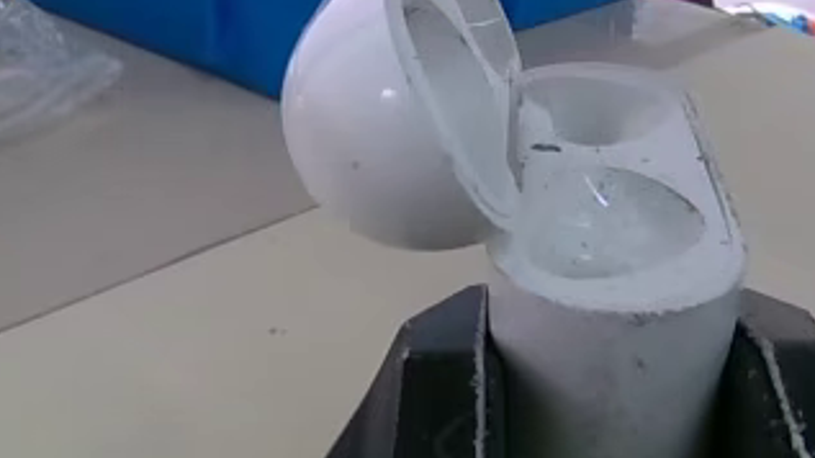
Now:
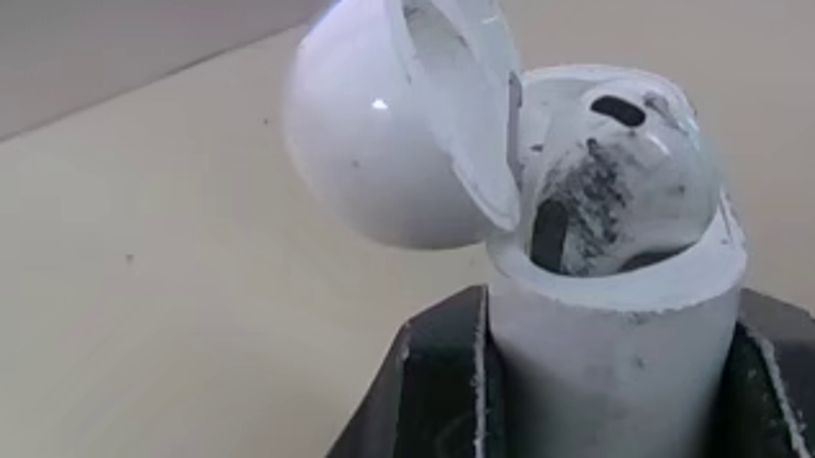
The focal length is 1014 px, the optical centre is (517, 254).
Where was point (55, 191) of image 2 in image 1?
[41, 413]
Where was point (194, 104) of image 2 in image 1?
[197, 305]
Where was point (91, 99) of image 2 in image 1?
[84, 293]
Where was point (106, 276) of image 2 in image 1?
out of view
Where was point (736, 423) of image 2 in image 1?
on the gripper
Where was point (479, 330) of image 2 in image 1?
on the gripper
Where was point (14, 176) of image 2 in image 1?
out of view
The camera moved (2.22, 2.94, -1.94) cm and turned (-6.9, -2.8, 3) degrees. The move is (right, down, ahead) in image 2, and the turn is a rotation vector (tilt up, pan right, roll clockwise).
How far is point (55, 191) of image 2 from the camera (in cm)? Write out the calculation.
Same point in image 1: (41, 413)
Lens distortion: small
With the camera's turn undone = (41, 413) rotated by (6.9, 2.8, -3) degrees = (111, 310)
Disparity in y = 310 - 191 = 119 px
Pixels from centre = 310 - 254 = 56 px
Depth = (focal length * move down - pixels from centre * move ahead) / disparity = (1014 * 2.94 - 56 * (-1.94)) / 119 = (2981.16 - (-108.64)) / 119 = 3089.8 / 119 = 26.0 cm
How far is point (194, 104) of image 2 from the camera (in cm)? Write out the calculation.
Same point in image 1: (197, 305)
Lens distortion: small
With the camera's turn undone = (197, 305) rotated by (6.9, 2.8, -3) degrees = (251, 198)
Disparity in y = 198 - 104 = 94 px
Pixels from centre = 198 - 254 = -56 px
Depth = (focal length * move down - pixels from centre * move ahead) / disparity = (1014 * 2.94 - (-56) * (-1.94)) / 94 = (2981.16 - 108.64) / 94 = 2872.52 / 94 = 30.6 cm
